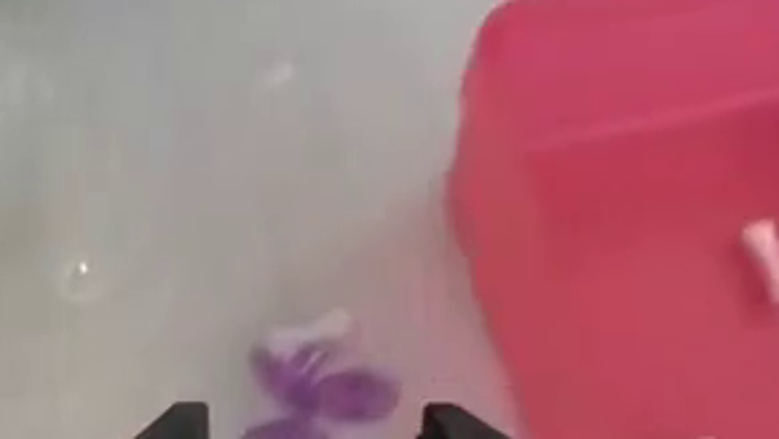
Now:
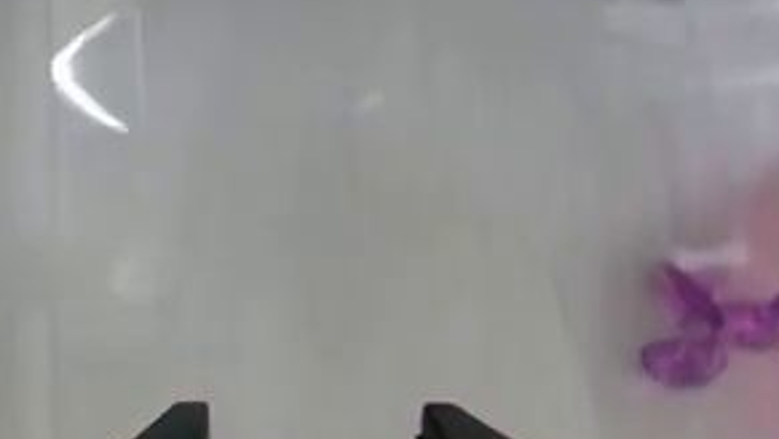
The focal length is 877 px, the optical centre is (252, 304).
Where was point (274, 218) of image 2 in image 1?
out of view
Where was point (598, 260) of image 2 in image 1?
[202, 352]
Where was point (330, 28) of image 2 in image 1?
out of view
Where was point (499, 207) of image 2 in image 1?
[101, 308]
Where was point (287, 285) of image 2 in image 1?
out of view
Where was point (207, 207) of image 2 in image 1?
out of view
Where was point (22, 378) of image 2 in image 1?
out of view
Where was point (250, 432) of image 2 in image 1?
out of view
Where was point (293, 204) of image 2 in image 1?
out of view
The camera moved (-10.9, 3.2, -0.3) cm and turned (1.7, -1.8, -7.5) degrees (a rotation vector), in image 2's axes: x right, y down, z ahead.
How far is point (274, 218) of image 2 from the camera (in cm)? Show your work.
Match in image 1: out of view, so can't triangulate
Estimated depth: about 25.3 cm
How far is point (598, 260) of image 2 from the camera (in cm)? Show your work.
Match in image 1: (202, 352)
Lens distortion: small
Without the rotation = (202, 352) rotated by (-1.7, 1.8, 7.5) degrees = (222, 373)
Shift in x = 222 - 598 = -376 px
Pixels from centre = 222 - 252 = -30 px
Depth = (focal length * move right - pixels from centre * move ahead) / shift = (877 * (-10.9) - (-30) * (-0.3)) / (-376) = (-9559.3 - 9) / (-376) = -9568.3 / (-376) = 25.4 cm
